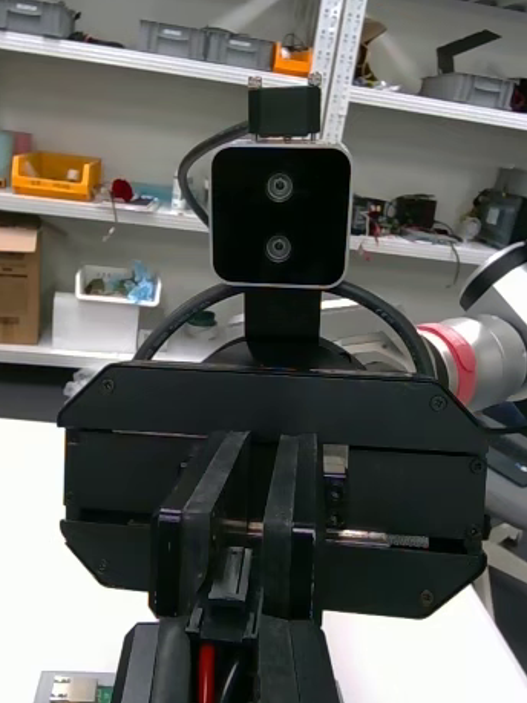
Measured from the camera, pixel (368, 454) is 0.16 m away.
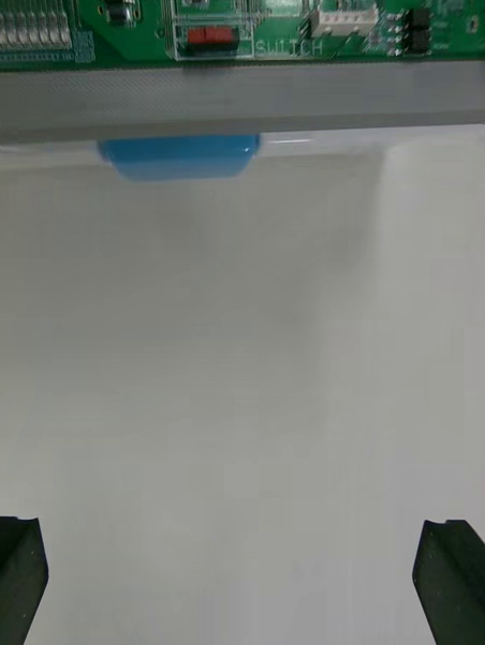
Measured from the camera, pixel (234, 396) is 0.26 m away.
